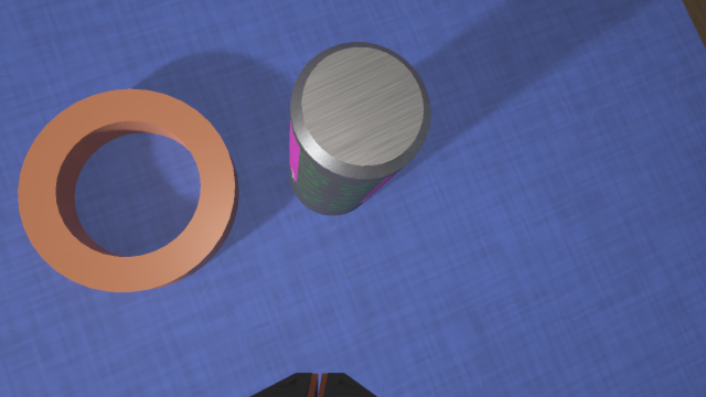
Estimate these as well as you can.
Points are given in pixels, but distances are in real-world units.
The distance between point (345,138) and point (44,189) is 187mm.
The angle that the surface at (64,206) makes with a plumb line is 0 deg.
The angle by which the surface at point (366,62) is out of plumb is 90 deg.
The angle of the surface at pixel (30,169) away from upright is 90 deg.
